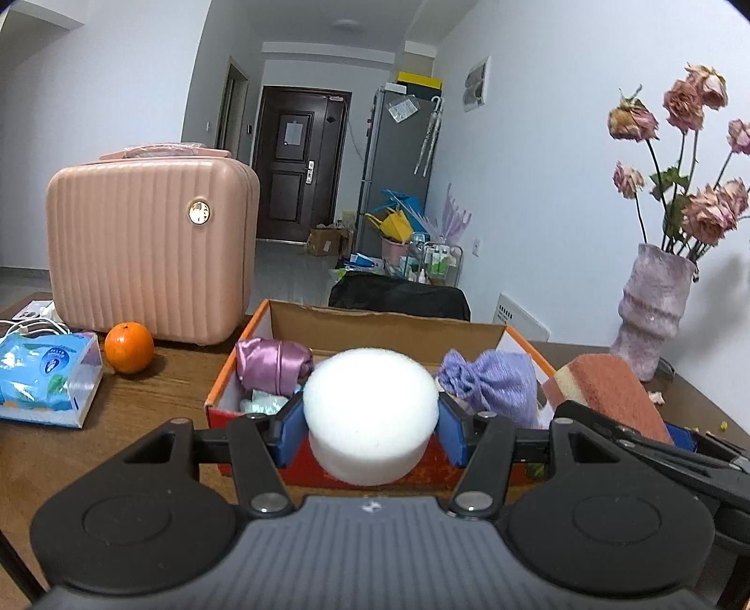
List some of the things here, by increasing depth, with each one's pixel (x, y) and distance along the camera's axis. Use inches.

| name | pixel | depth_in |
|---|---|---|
| brown sponge | [605, 384] | 6.0 |
| dried pink rose | [631, 120] | 10.7 |
| orange fruit | [129, 347] | 12.5 |
| pink suitcase | [162, 238] | 13.5 |
| brown cardboard box | [327, 332] | 17.4 |
| pink ceramic vase | [651, 308] | 18.0 |
| dried pink rose | [627, 179] | 18.1 |
| gray refrigerator | [393, 149] | 105.8 |
| brown cardboard box | [325, 241] | 161.7 |
| brown cardboard box | [346, 245] | 163.4 |

